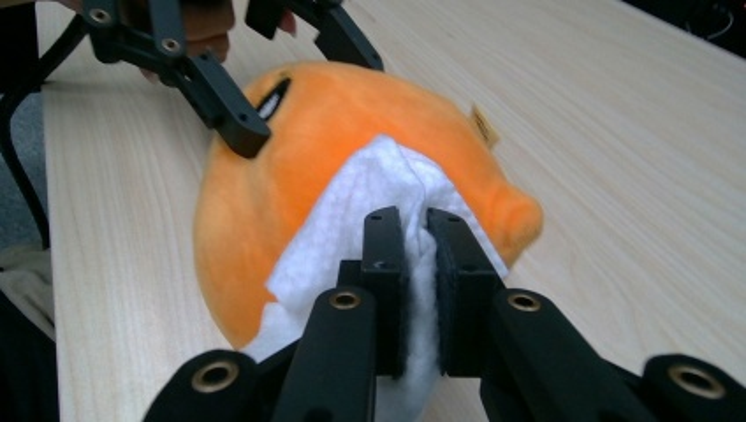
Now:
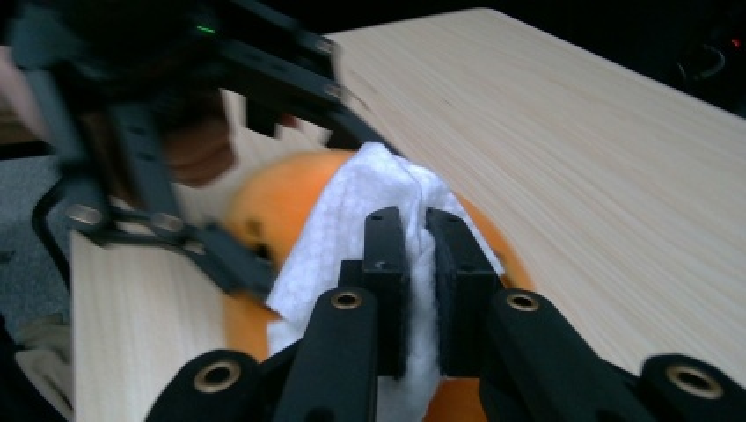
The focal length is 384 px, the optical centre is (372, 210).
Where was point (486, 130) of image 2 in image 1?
[489, 64]
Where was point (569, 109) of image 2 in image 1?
[576, 48]
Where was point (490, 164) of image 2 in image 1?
[491, 97]
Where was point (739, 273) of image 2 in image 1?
[737, 209]
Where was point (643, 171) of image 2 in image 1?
[648, 110]
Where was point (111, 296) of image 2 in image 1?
[91, 209]
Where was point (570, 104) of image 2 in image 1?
[578, 43]
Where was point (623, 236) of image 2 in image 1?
[625, 171]
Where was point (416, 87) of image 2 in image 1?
[417, 18]
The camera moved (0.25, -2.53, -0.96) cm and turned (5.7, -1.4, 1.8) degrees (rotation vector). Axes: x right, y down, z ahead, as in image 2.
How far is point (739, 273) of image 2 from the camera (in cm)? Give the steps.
Same point in image 1: (737, 209)
Lens distortion: small
Corrected for the turn = (737, 209) rotated by (-5.7, 1.4, -1.8) degrees = (757, 236)
Disparity in y = 236 - 273 = -37 px
Pixels from centre = 236 - 210 = 26 px
Depth = (focal length * move down - pixels from centre * move ahead) / disparity = (384 * (-2.53) - 26 * (-0.96)) / (-37) = (-971.52 - (-24.96)) / (-37) = -946.56 / (-37) = 25.6 cm
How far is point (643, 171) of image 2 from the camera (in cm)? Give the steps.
Same point in image 1: (648, 110)
Lens distortion: small
Corrected for the turn = (648, 110) rotated by (-5.7, 1.4, -1.8) degrees = (654, 140)
Disparity in y = 140 - 171 = -31 px
Pixels from centre = 140 - 210 = -70 px
Depth = (focal length * move down - pixels from centre * move ahead) / disparity = (384 * (-2.53) - (-70) * (-0.96)) / (-31) = (-971.52 - 67.2) / (-31) = -1038.72 / (-31) = 33.5 cm
